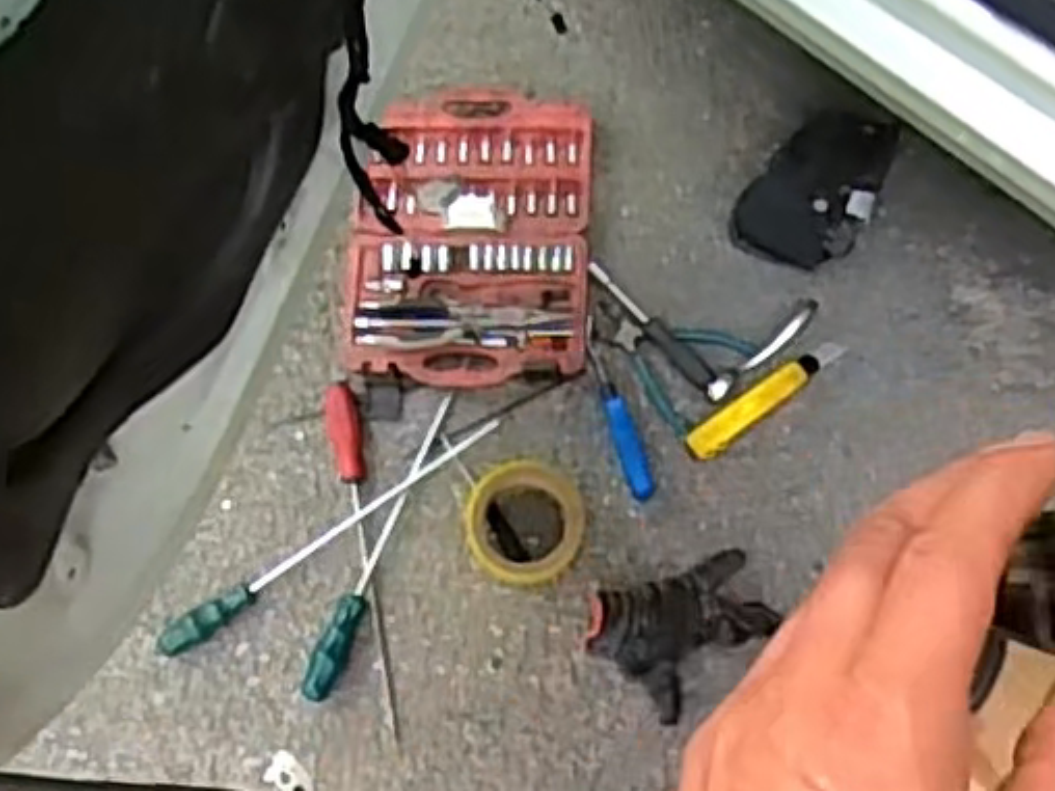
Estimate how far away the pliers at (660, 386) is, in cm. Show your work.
Opposite edges: (592, 317), (754, 350)
Physical span across the line of sight ≈ 16.2 cm
Span in pixels = sqrt((754 - 592)^2 + (350 - 317)^2) = 165 px
Focal length ≈ 1340 px
Distance from the camera = focal length * physical span / span in pixels = 1340 * 16.2 / 165 = 131.6 cm
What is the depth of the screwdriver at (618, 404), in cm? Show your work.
Opposite edges: (590, 319), (653, 495)
Physical span across the line of sight ≈ 17.9 cm
Span in pixels = sqrt((653 - 590)^2 + (495 - 319)^2) = 187 px
Distance from the camera = focal length * physical span / span in pixels = 1340 * 17.9 / 187 = 128.3 cm
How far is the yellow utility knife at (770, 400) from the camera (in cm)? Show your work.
Opposite edges: (689, 455), (833, 343)
Physical span across the line of sight ≈ 17.5 cm
Span in pixels = sqrt((833 - 689)^2 + (455 - 343)^2) = 182 px
Distance from the camera = focal length * physical span / span in pixels = 1340 * 17.5 / 182 = 128.8 cm
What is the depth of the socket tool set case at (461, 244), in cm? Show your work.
Opposite edges: (466, 88), (466, 390)
Physical span across the line of sight ≈ 30.3 cm
Span in pixels = 390 - 88 = 302 px
Distance from the camera = focal length * physical span / span in pixels = 1340 * 30.3 / 302 = 134.4 cm
